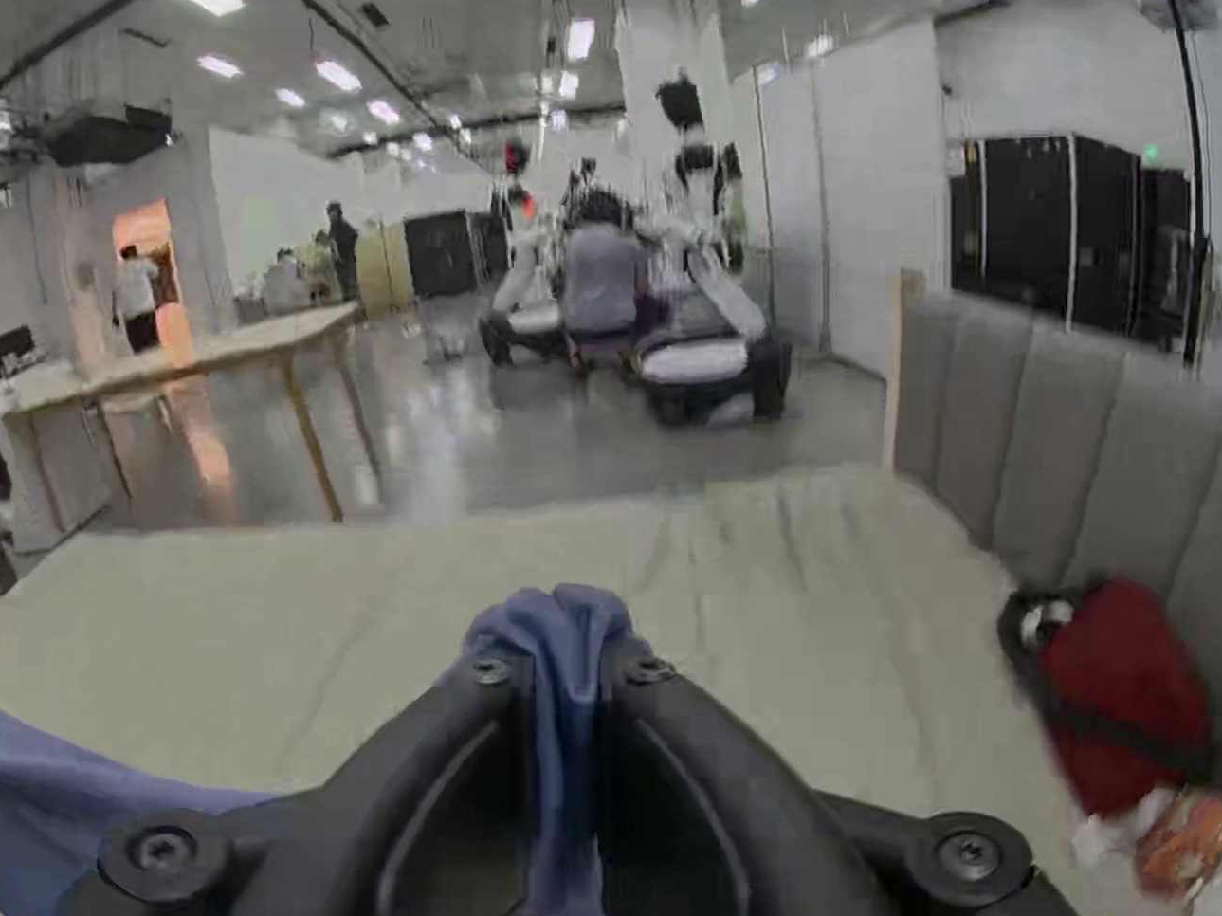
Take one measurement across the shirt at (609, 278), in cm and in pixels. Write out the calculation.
Physical size ≈ 41.7 cm
Edges: (565, 276), (640, 280)
Size in the image = √((640 - 565)² + (280 - 276)²) = 75 px
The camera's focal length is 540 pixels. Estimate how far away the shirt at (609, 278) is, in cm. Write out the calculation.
Depth = focal length × physical size / size in the image = 540 × 41.7 / 75 = 300.2 cm
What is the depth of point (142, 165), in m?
5.18
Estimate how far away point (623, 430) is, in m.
2.52
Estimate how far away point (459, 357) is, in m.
4.40
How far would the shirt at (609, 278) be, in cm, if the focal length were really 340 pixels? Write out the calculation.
Depth = focal length × physical size / size in the image = 340 × 41.7 / 75 = 189.0 cm
